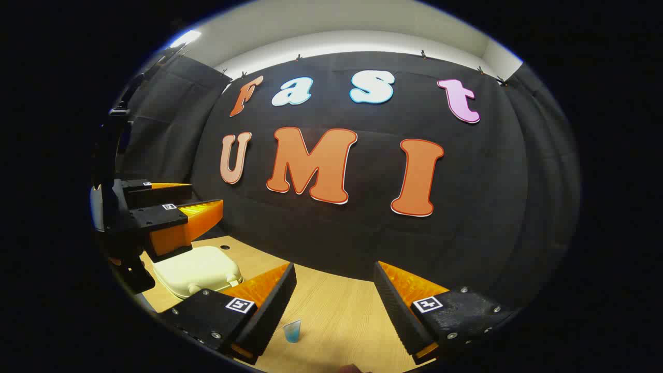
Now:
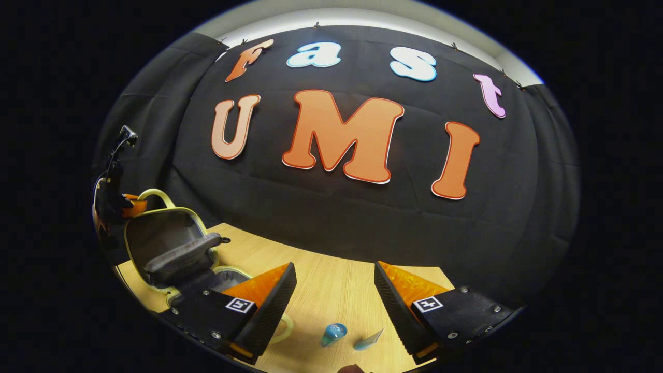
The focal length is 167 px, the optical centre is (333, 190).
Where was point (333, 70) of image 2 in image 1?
[305, 106]
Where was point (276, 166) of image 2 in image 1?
[264, 190]
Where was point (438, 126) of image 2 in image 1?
[394, 145]
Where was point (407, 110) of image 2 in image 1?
[361, 135]
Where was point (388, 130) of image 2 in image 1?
[343, 157]
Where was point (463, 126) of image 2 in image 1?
[422, 141]
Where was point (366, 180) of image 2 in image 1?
[328, 201]
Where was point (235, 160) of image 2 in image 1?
[236, 184]
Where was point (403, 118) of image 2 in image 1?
[357, 144]
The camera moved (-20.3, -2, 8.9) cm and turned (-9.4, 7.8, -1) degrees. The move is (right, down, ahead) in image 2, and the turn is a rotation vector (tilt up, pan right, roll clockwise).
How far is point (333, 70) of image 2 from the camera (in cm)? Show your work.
Match in image 1: (305, 106)
Lens distortion: too large to triangulate
Estimated depth ≈ 45.4 cm
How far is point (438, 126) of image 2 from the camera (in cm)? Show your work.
Match in image 1: (394, 145)
Lens distortion: too large to triangulate
Estimated depth ≈ 42.6 cm
